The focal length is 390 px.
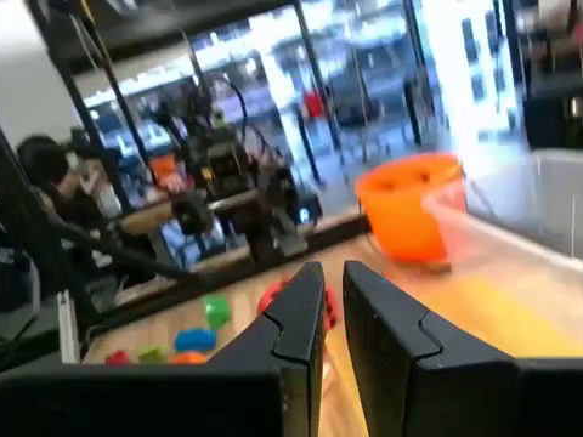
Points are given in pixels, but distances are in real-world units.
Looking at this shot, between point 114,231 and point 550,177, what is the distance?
5.853ft

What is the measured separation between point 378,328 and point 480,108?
4.98 m

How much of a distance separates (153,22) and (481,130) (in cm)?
356.3

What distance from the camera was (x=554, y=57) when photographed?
128.57 inches

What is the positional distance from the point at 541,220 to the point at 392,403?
569mm

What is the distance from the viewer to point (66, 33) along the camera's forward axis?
2.69 m

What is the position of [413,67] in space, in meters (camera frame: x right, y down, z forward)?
(1.345, -1.664, 4.315)

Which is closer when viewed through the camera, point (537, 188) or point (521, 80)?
point (537, 188)

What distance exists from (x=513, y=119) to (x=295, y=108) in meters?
2.31

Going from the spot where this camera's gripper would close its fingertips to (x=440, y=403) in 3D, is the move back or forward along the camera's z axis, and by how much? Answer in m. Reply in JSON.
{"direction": "back", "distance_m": 0.058}

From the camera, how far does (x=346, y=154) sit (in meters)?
4.53

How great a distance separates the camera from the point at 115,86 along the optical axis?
11.242ft

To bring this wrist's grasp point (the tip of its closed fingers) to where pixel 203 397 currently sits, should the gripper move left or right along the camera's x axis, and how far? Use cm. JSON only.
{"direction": "left", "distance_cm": 2.1}

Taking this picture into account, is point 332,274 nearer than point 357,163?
Yes

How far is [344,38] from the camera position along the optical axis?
13.853ft

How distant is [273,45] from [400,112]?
1560 millimetres

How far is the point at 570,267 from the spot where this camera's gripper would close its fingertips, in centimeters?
25.8

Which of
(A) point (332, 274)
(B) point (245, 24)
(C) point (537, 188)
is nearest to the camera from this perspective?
(C) point (537, 188)

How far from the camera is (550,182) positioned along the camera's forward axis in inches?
19.54

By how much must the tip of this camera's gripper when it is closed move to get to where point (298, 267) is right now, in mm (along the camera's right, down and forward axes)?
(0, 78, 671)

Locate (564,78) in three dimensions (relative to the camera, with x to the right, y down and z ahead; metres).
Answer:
(2.316, -1.191, 3.271)

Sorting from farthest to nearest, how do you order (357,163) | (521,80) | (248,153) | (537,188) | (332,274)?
(357,163) > (521,80) > (332,274) > (248,153) > (537,188)

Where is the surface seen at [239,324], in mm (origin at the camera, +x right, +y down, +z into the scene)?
(-84, 173, 648)

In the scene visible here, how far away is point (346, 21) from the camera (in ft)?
13.72

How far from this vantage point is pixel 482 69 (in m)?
4.21

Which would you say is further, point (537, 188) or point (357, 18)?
point (357, 18)

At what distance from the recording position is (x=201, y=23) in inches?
157.51
